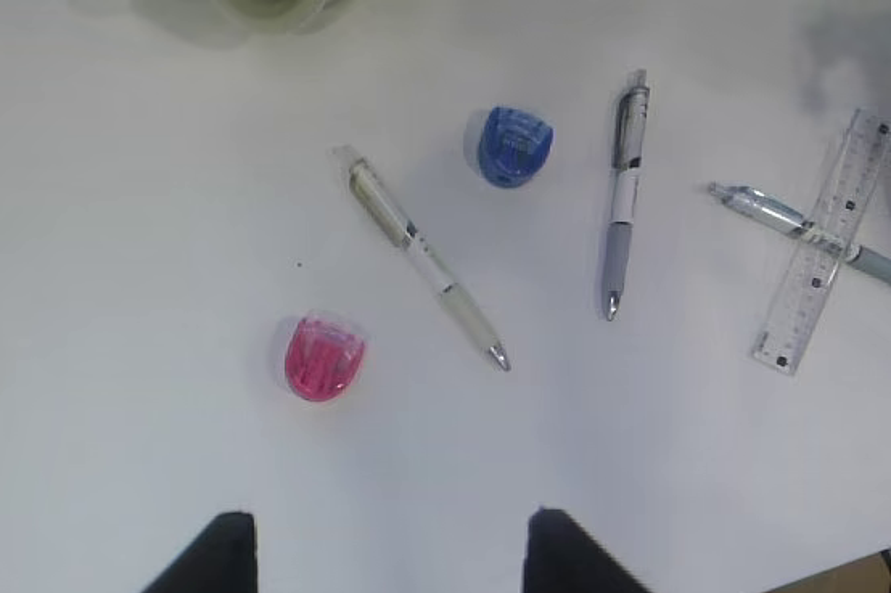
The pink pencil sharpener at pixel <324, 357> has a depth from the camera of 39.8 centimeters.
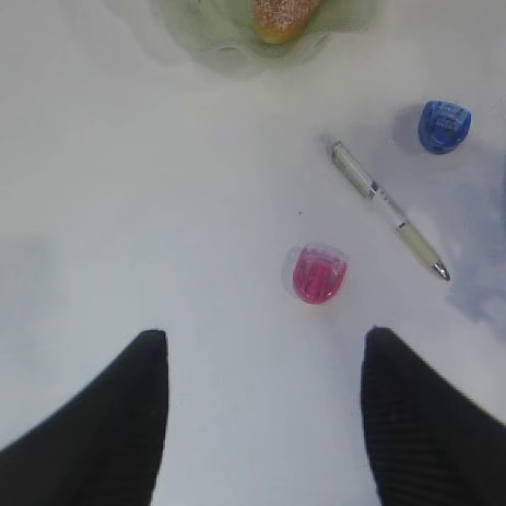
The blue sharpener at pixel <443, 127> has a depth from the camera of 43.0 centimeters.
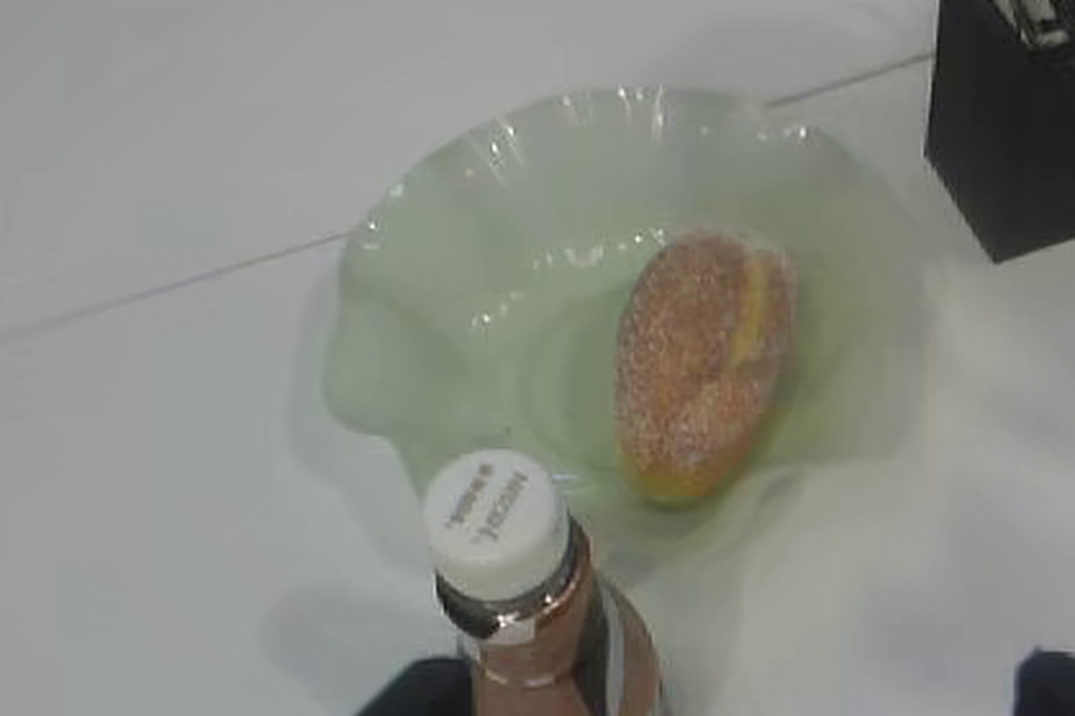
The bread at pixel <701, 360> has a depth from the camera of 43.1 centimeters.
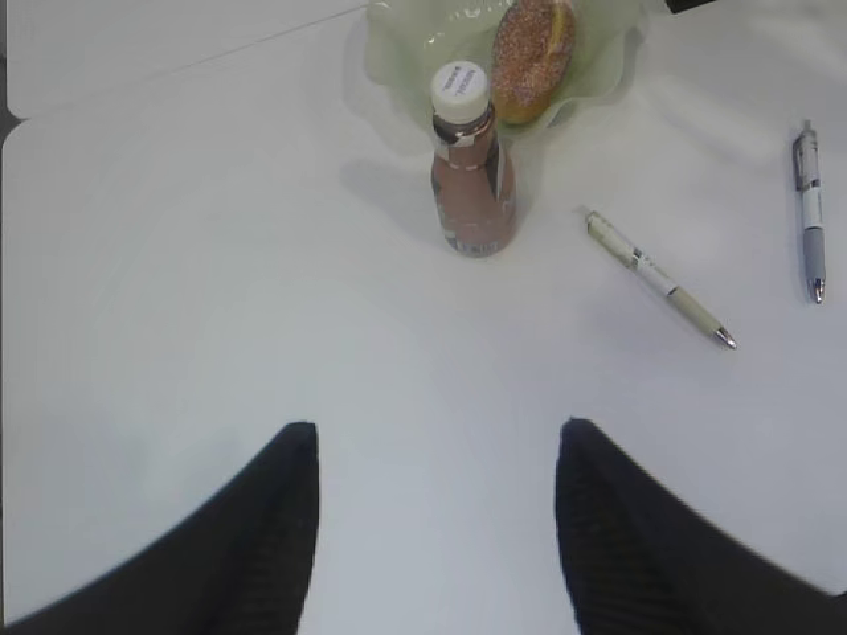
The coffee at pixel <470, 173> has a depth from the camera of 40.8 centimeters.
